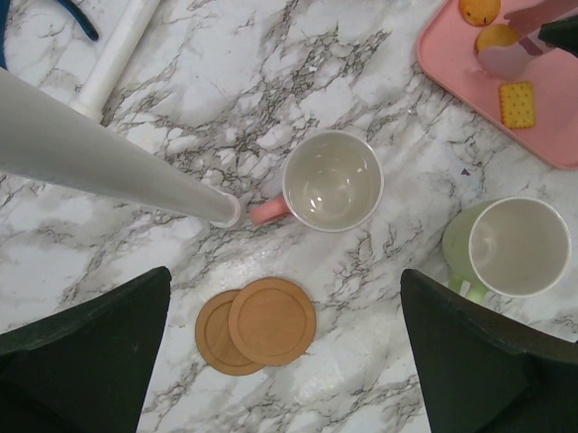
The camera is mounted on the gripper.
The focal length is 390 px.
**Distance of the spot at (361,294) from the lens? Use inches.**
15.9

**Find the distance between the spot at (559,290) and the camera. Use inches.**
15.4

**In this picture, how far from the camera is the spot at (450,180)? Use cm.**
40.4

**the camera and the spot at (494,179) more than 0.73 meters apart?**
no

